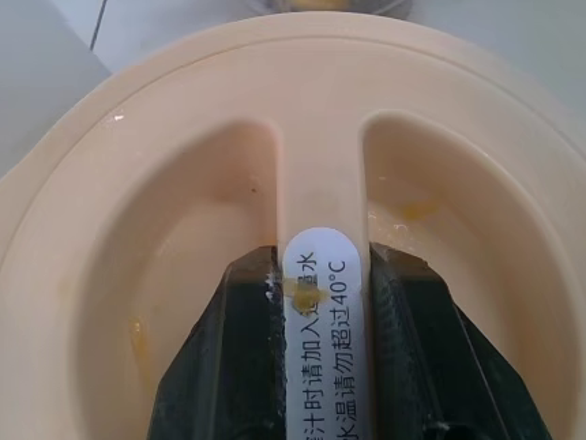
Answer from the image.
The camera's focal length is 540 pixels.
Pixel (x=319, y=427) is at a depth of 8 centimeters.
In this image, the depth of pixel (x=481, y=247) is roughly 12 centimeters.
Pixel (x=454, y=236) and pixel (x=293, y=45) are 5 centimeters apart.
Pixel (x=454, y=236) is at a depth of 12 centimeters.
